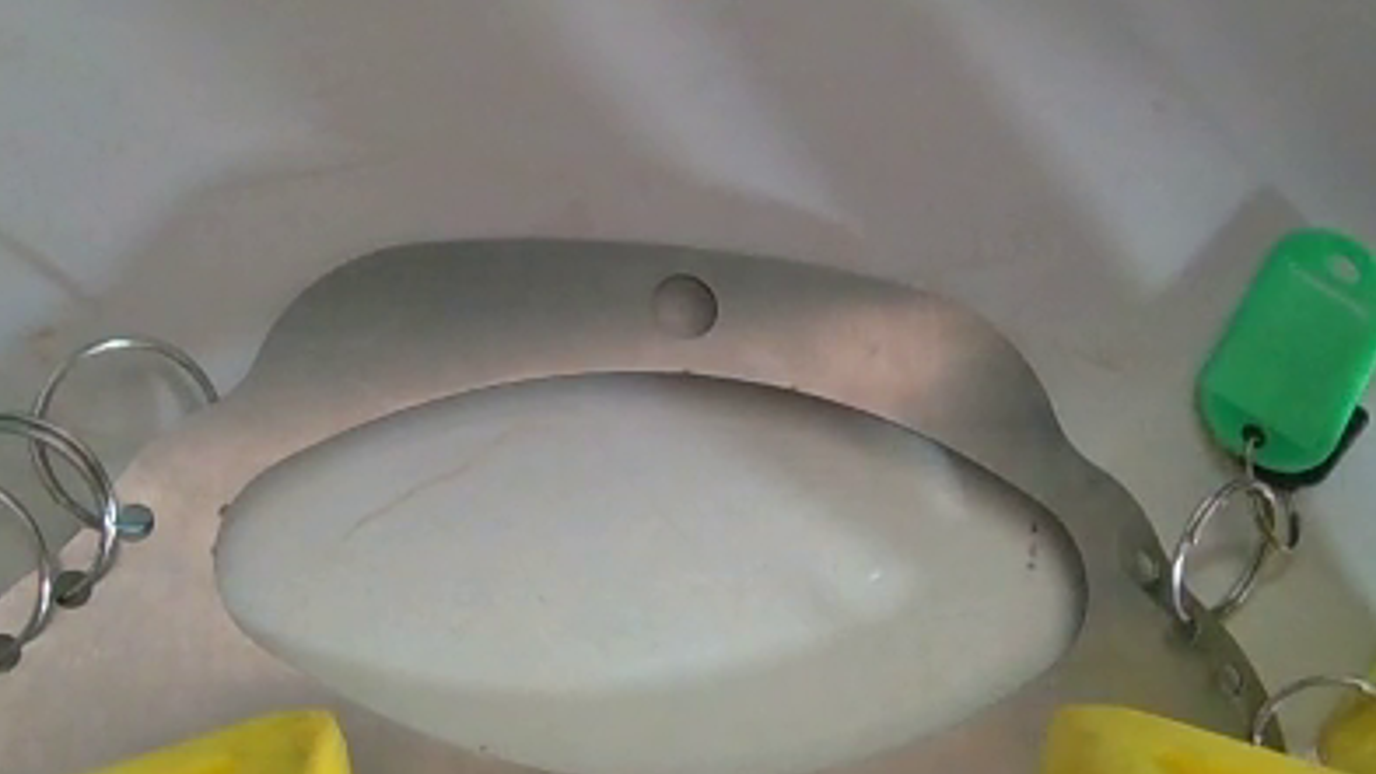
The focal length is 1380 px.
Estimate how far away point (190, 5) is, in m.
0.19
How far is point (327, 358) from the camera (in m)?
0.18
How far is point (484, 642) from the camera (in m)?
0.17
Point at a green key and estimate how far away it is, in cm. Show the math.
Position in the image: (1304, 341)
Opposite edges: (1233, 316), (1367, 383)
Span in the image = sqrt((1367 - 1233)^2 + (383 - 316)^2) = 150 px
Real span ≈ 2.3 cm
Depth = focal length * real span / span in the image = 1380 * 2.3 / 150 = 21.2 cm
